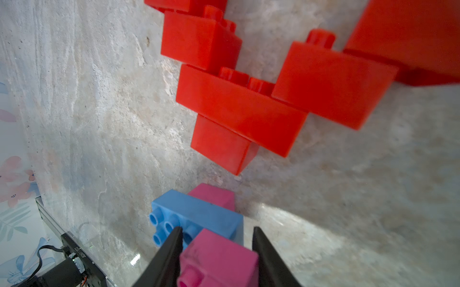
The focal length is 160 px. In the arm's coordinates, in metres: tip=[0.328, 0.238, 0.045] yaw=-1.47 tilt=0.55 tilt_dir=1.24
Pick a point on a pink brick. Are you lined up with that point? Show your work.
Pink brick: pixel (218, 263)
Going straight down, the gripper lands at: (221, 235)
Error right in the image ≈ 0.011 m
Error up in the image ≈ 0.008 m (measured parallel to the ground, though from here the point appears below the landing spot)
Image right, in the arm's axes = (cos(yaw), sin(yaw)) = (cos(-1.47), sin(-1.47)) = (0.101, -0.995)
Image up, in the arm's axes = (-sin(yaw), cos(yaw)) = (0.995, 0.101)
Move = error right * image right + error up * image up = 0.011 * (0.101, -0.995) + 0.008 * (0.995, 0.101) = (0.009, -0.010) m
New position = tip + move = (0.328, 0.238) + (0.009, -0.010) = (0.337, 0.228) m
Distance to move = sqrt(0.009^2 + (-0.010)^2) = 0.013 m
Lined up (within 0.02 m)? 0.013 < 0.02, so yes
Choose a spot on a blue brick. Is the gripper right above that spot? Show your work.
Blue brick: pixel (178, 209)
Going straight down, the gripper lands at: (221, 235)
Error right in the image ≈ -0.029 m
Error up in the image ≈ 0.009 m
Image right, in the arm's axes = (cos(yaw), sin(yaw)) = (cos(-1.47), sin(-1.47)) = (0.101, -0.995)
Image up, in the arm's axes = (-sin(yaw), cos(yaw)) = (0.995, 0.101)
Move = error right * image right + error up * image up = -0.029 * (0.101, -0.995) + 0.009 * (0.995, 0.101) = (0.006, 0.030) m
New position = tip + move = (0.328, 0.238) + (0.006, 0.030) = (0.334, 0.268) m
Distance to move = sqrt(0.006^2 + 0.030^2) = 0.031 m
Lined up (within 0.02 m)? 0.031 >= 0.02, so no
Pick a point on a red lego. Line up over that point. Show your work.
Red lego: pixel (202, 42)
Going straight down, the gripper lands at: (221, 235)
Error right in the image ≈ -0.009 m
Error up in the image ≈ 0.096 m
Image right, in the arm's axes = (cos(yaw), sin(yaw)) = (cos(-1.47), sin(-1.47)) = (0.101, -0.995)
Image up, in the arm's axes = (-sin(yaw), cos(yaw)) = (0.995, 0.101)
Move = error right * image right + error up * image up = -0.009 * (0.101, -0.995) + 0.096 * (0.995, 0.101) = (0.095, 0.019) m
New position = tip + move = (0.328, 0.238) + (0.095, 0.019) = (0.423, 0.257) m
Distance to move = sqrt(0.095^2 + 0.019^2) = 0.097 m
Lined up before the move (within 0.02 m)? 0.097 >= 0.02, so no
